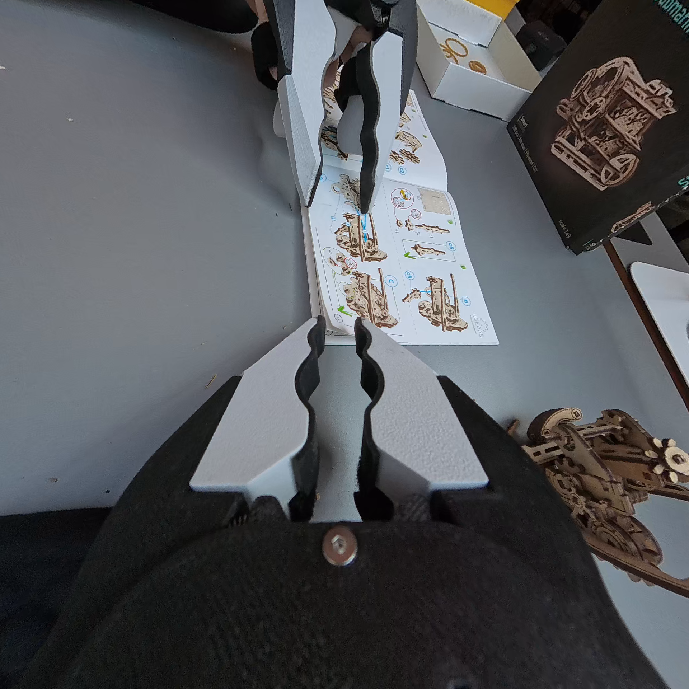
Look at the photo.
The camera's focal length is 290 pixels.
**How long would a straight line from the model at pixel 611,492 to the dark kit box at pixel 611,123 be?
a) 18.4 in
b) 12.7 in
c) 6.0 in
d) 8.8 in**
b

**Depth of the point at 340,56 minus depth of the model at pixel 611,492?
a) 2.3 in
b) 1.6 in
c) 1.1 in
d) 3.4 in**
d

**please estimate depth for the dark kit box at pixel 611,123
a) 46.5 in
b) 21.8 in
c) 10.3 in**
c

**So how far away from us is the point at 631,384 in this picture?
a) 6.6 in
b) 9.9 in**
b

